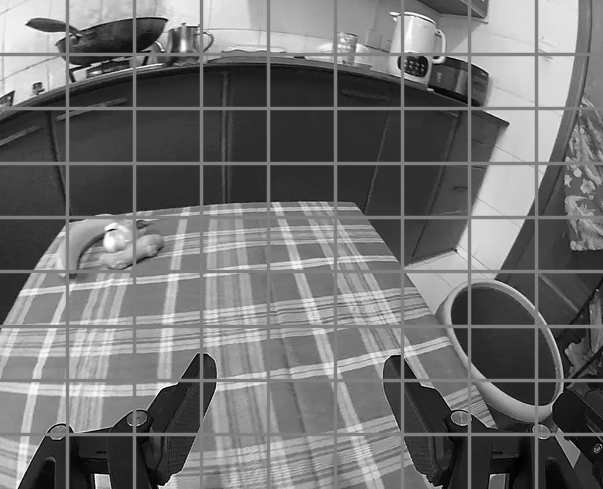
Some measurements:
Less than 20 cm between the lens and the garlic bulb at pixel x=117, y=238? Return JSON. {"answer": false}
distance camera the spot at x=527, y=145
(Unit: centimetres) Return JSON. {"answer_cm": 99.8}
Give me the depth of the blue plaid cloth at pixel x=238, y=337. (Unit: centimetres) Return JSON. {"answer_cm": 27.2}
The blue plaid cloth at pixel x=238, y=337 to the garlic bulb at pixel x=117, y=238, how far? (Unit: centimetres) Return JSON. {"answer_cm": 23.0}
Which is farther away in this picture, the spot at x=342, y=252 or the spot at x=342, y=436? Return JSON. {"answer": "spot at x=342, y=252"}
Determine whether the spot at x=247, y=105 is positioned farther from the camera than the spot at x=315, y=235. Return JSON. {"answer": true}
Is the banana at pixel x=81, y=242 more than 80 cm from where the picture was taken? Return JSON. {"answer": false}
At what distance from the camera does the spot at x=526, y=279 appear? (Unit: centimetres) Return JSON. {"answer_cm": 112.6}
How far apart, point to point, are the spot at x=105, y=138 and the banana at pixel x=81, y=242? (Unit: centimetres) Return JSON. {"answer_cm": 26.6}
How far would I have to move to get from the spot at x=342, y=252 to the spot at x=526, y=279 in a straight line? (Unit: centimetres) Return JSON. {"answer_cm": 127.1}
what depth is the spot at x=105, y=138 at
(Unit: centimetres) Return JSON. {"answer_cm": 48.2}
